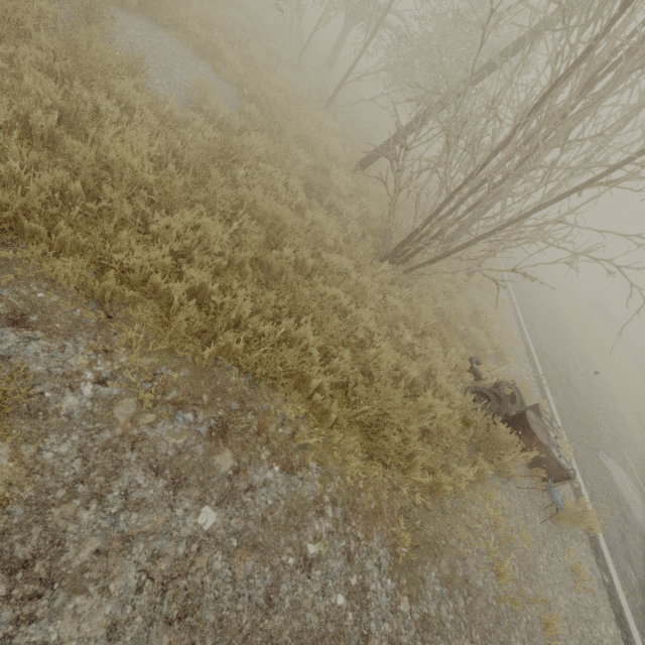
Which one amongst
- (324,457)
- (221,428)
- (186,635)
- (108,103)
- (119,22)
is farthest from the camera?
(119,22)

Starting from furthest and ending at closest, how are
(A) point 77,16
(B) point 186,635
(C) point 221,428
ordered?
(A) point 77,16, (C) point 221,428, (B) point 186,635

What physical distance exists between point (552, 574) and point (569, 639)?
2.26 feet

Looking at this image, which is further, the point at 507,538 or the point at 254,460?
the point at 507,538

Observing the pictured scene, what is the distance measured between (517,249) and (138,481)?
80.7ft

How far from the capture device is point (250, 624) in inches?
94.3

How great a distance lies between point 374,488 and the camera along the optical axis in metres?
3.80

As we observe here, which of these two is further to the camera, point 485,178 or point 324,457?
point 485,178

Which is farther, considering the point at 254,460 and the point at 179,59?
the point at 179,59

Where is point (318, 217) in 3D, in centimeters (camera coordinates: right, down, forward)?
(-6, -177, 541)

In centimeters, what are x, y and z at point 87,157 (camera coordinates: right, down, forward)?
(-235, -164, 322)

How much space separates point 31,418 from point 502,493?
592cm

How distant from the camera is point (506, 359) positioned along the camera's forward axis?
319 inches

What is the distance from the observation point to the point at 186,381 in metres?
3.12

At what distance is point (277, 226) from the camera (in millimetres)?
4898

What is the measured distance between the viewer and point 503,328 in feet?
33.3

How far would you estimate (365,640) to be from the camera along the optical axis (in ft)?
9.26

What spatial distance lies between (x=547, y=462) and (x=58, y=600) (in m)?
6.92

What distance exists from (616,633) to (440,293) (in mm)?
6238

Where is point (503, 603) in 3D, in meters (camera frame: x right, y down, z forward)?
(2.12, 3.30, 3.79)

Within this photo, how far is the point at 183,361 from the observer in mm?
3219

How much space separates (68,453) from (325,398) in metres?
2.40

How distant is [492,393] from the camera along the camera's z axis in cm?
617
